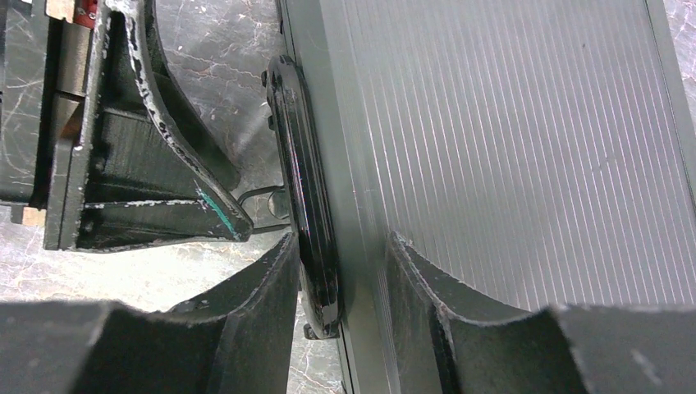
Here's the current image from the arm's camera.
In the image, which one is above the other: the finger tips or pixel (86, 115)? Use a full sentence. In the image, pixel (86, 115) is above the finger tips.
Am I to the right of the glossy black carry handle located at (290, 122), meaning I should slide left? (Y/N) Y
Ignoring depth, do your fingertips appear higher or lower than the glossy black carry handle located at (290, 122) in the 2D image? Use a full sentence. The fingertips are lower in the 2D image.
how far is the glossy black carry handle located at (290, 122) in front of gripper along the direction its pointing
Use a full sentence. For the fingertips to be even with the glossy black carry handle located at (290, 122), the arm must advance 41 mm.
